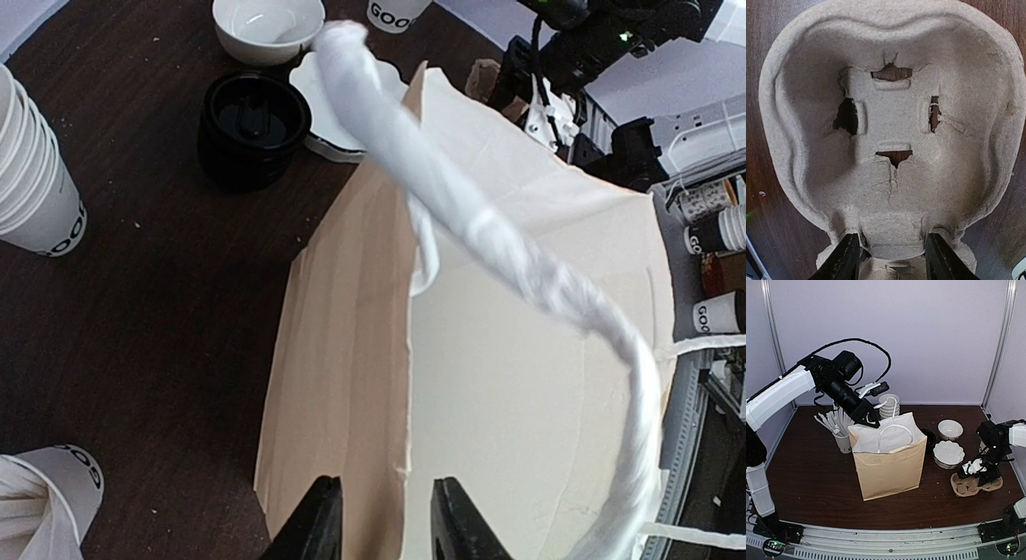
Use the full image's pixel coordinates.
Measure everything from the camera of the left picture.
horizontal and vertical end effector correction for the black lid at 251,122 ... 11.1 centimeters to the left / 9.3 centimeters up
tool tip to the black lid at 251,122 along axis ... 25.3 centimeters
